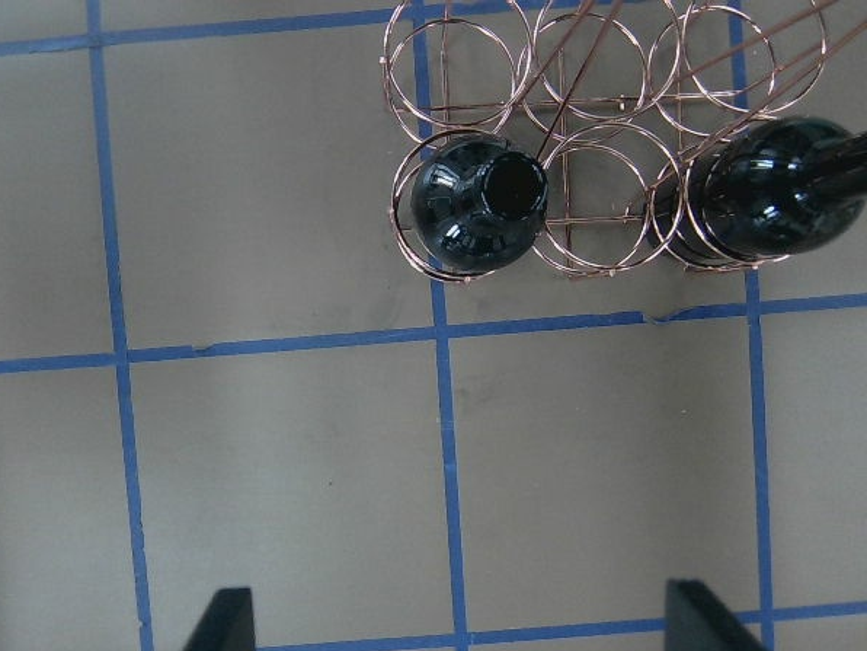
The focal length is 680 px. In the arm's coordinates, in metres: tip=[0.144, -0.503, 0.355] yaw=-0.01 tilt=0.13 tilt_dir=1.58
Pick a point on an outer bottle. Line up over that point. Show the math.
Outer bottle: at (773, 195)
Where the gripper would land: (424, 432)
Gap right in the picture ~ 0.177 m
Gap up in the picture ~ 0.135 m
Picture right, in the arm's axes = (cos(yaw), sin(yaw)) = (cos(-0.01), sin(-0.01)) = (1.000, -0.010)
Picture up, in the arm's axes = (-sin(yaw), cos(yaw)) = (0.010, 1.000)
Move = gap right * picture right + gap up * picture up = 0.177 * (1.000, -0.010) + 0.135 * (0.010, 1.000) = (0.178, 0.133) m
New position = tip + move = (0.144, -0.503) + (0.178, 0.133) = (0.322, -0.370) m
Distance to move = sqrt(0.178**2 + 0.133**2) = 0.222 m
Lined up before moving (within 0.02 m)? 0.222 >= 0.02, so no
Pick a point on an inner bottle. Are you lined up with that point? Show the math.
Inner bottle: at (476, 195)
Where the gripper would land: (424, 432)
Gap right in the picture ~ 0.018 m
Gap up in the picture ~ 0.119 m
Picture right, in the arm's axes = (cos(yaw), sin(yaw)) = (cos(-0.01), sin(-0.01)) = (1.000, -0.010)
Picture up, in the arm's axes = (-sin(yaw), cos(yaw)) = (0.010, 1.000)
Move = gap right * picture right + gap up * picture up = 0.018 * (1.000, -0.010) + 0.119 * (0.010, 1.000) = (0.019, 0.119) m
New position = tip + move = (0.144, -0.503) + (0.019, 0.119) = (0.163, -0.384) m
Distance to move = sqrt(0.019**2 + 0.119**2) = 0.121 m
Lined up (within 0.02 m)? 0.121 >= 0.02, so no
